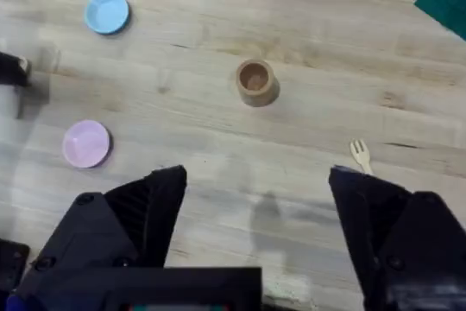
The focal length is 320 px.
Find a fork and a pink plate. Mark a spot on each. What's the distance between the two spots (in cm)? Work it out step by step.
Fork: at (359, 148), depth ~ 50.3 cm
Pink plate: at (86, 142), depth ~ 52.9 cm
Offset across the image ~ 44.8 cm
Depth offset = 52.9 - 50.3 = 2.6 cm
Distance = sqrt(offset across the image**2 + depth offset**2) = sqrt(44.8**2 + 2.6**2) = 44.9 cm
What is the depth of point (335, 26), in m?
0.538
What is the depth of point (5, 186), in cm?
53.2
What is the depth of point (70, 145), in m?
0.528
